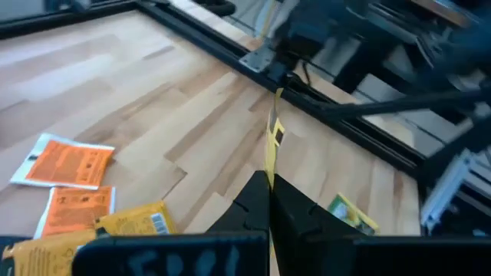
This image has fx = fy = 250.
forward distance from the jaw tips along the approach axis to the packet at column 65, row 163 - 16.2 cm
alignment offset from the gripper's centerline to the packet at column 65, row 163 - left: 22.3 cm; down: 6.8 cm
